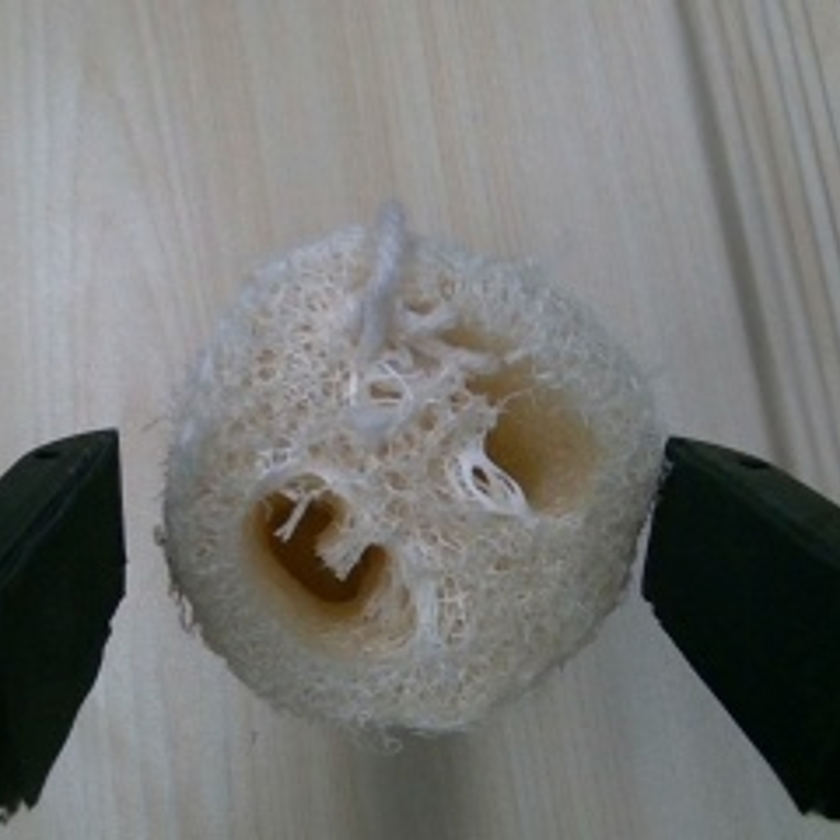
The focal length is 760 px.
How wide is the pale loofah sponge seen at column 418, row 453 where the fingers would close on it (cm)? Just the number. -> 5.7
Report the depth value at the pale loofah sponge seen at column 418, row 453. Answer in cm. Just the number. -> 9.0
